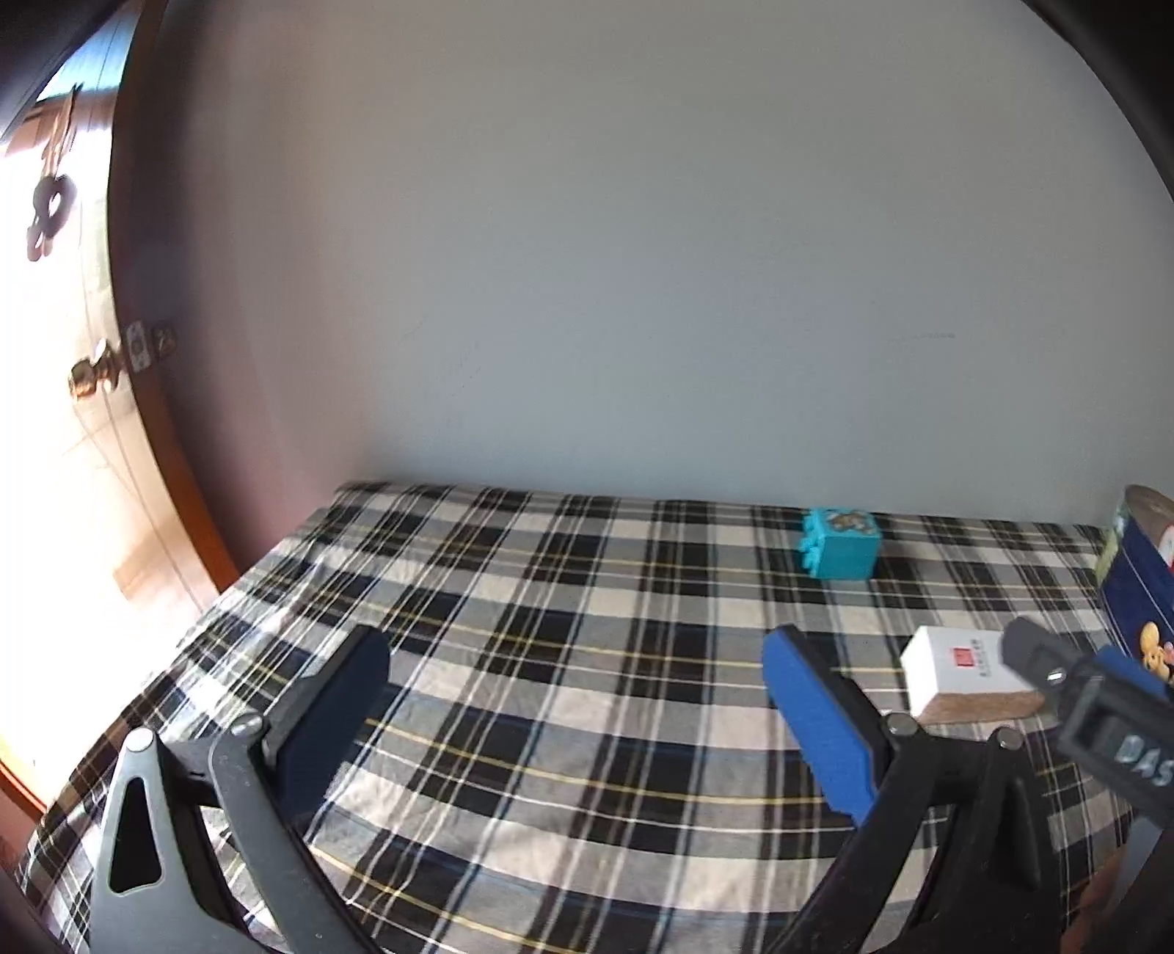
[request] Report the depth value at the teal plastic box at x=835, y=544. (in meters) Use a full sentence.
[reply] The camera is separated from the teal plastic box at x=835, y=544 by 0.217 m.
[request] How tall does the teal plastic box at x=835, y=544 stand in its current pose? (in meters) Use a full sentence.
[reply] The teal plastic box at x=835, y=544 stands 0.030 m high.
